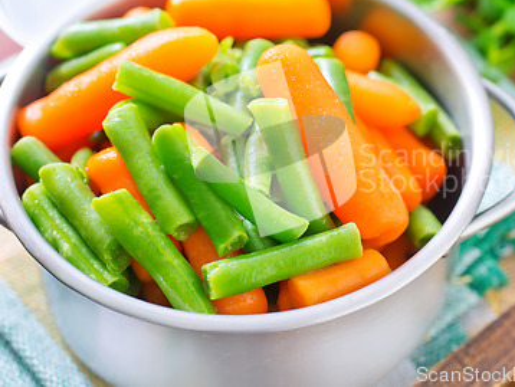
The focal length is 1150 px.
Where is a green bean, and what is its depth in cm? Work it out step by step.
Position in the image: (281, 262)
Edges: (206, 284), (358, 239)
Span in pixels = √((358 - 206)² + (284 - 239)²) = 159 px
Physical span ≈ 4.4 cm
Depth = focal length · physical span / span in pixels = 1150 · 4.4 / 159 = 31.8 cm
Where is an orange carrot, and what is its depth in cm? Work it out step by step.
Position in the image: (98, 82)
Edges: (20, 133), (210, 33)
Span in pixels = √((210 - 20)² + (133 - 33)²) = 215 px
Physical span ≈ 6.4 cm
Depth = focal length · physical span / span in pixels = 1150 · 6.4 / 215 = 34.2 cm
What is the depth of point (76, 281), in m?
0.299
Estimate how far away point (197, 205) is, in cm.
31.7
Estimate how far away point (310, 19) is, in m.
0.379
